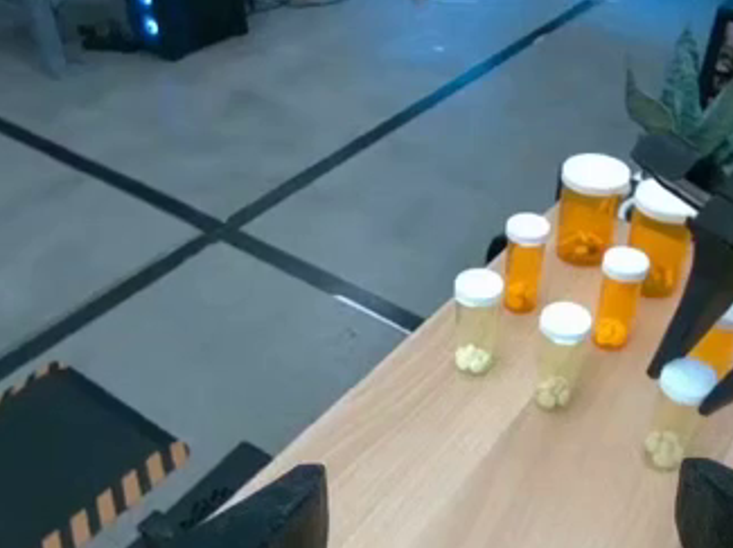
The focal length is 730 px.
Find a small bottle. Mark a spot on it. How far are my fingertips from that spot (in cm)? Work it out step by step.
Where the fingertips would meet: at (503, 496), depth ≈ 11.0 cm
Small bottle: at (625, 262), depth ≈ 42.1 cm
Forward = object depth − fingertip depth = 42.1 − 11.0 = 31.1 cm
Right of the fingertips ≈ 9.9 cm
Down from the fingertips ≈ -8.0 cm
Total distance = √(forward² + right² + down²) = √(31.1² + 9.9² + (-8.0)²) = 33.6 cm
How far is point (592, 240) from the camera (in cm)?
50.4
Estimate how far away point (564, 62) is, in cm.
326.9
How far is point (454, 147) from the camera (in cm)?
267.3
